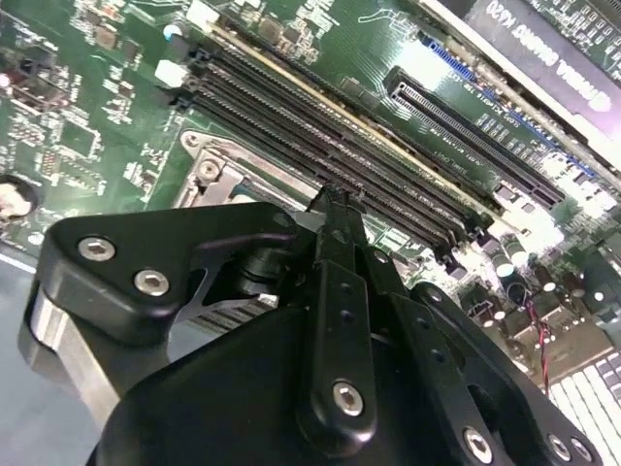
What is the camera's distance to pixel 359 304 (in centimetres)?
8.8

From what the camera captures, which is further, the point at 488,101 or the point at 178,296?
the point at 488,101

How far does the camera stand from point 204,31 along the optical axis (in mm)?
137

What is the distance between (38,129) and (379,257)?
16.2cm

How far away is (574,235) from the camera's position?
18.4 centimetres

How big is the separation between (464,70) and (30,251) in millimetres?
239

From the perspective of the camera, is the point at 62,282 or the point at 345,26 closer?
the point at 62,282

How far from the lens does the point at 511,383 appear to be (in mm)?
91

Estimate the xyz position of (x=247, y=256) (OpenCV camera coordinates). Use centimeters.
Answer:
(-1.6, 0.7, 10.4)

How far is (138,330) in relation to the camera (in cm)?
6.7

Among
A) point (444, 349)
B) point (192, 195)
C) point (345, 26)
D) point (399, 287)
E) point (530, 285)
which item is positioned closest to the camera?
point (444, 349)

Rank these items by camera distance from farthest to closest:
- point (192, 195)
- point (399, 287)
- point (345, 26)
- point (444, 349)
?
point (192, 195), point (345, 26), point (399, 287), point (444, 349)

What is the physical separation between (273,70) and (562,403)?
0.667 ft

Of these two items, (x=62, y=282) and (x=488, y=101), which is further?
(x=488, y=101)

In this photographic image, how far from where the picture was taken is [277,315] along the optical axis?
3.25 inches

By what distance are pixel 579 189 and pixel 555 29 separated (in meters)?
0.119

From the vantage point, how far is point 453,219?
0.182 metres

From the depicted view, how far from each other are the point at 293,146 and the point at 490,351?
11.0cm

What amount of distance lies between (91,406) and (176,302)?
0.89 inches

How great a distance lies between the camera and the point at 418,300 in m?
0.113

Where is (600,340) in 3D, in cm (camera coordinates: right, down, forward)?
(14.0, 5.2, 18.3)

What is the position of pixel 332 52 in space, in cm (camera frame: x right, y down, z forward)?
(0.9, -6.7, 14.4)

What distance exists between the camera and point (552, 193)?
0.161 meters
